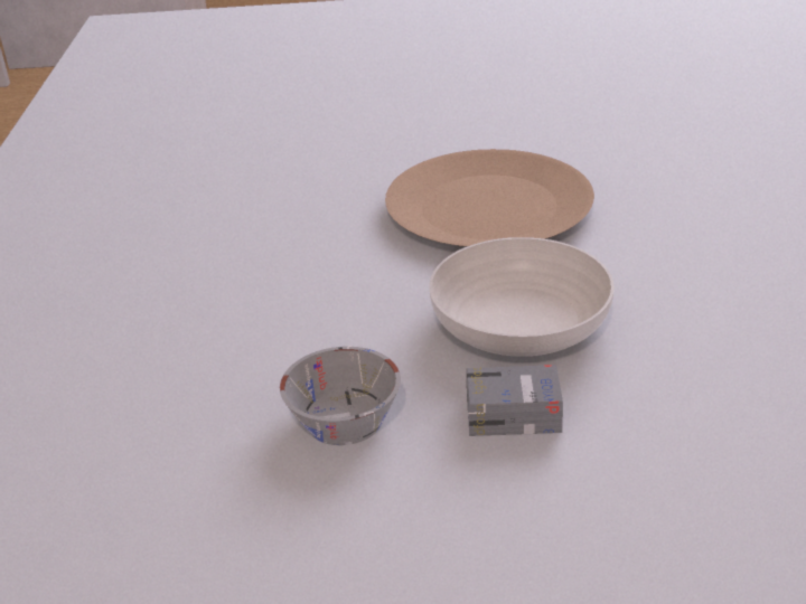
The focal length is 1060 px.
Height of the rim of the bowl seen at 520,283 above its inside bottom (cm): 2.8
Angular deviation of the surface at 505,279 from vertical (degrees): 56
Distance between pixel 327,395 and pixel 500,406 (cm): 11.2
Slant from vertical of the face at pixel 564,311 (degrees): 90
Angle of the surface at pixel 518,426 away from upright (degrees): 0
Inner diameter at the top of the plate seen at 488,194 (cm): 15.8
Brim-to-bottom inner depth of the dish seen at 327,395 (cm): 2.4
